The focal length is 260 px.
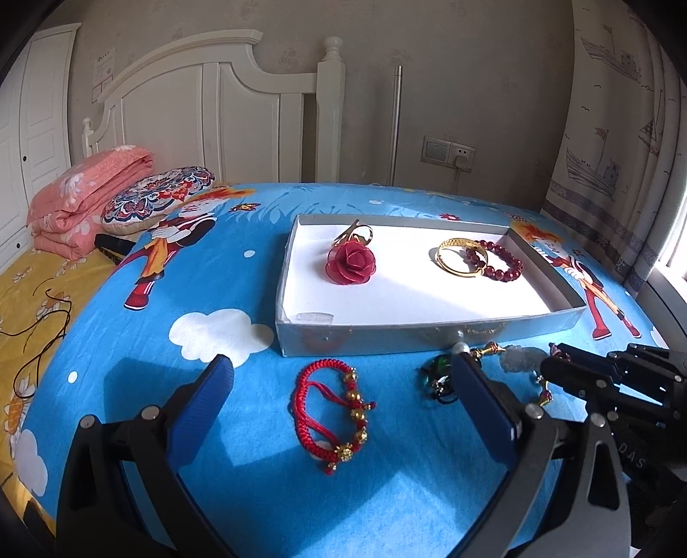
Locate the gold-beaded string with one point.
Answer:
[516, 358]

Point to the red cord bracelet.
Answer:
[332, 413]

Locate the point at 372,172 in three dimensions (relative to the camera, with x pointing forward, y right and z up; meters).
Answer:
(0.813, 0.098, 0.362)

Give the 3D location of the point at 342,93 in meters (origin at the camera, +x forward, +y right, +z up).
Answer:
(0.650, -0.001, 0.568)

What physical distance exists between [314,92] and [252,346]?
30.43 inches

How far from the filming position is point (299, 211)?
37.9 centimetres

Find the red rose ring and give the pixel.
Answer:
[351,263]

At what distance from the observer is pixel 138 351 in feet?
0.522

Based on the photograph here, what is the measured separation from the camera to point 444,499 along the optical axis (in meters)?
0.097

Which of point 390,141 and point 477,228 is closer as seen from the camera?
point 477,228

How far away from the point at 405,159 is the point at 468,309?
69.5cm

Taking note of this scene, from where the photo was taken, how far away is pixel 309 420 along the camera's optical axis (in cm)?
13.5

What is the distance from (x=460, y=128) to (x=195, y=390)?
0.894 meters

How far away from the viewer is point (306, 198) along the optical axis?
16.25 inches

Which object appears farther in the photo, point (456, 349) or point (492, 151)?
point (492, 151)

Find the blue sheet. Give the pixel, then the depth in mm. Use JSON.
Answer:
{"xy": [180, 278], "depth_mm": 238}

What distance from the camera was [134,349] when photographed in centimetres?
16.0

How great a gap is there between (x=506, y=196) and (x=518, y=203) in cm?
5.5

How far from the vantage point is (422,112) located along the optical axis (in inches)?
26.32

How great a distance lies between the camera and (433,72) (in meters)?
0.584

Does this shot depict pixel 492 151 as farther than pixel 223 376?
Yes
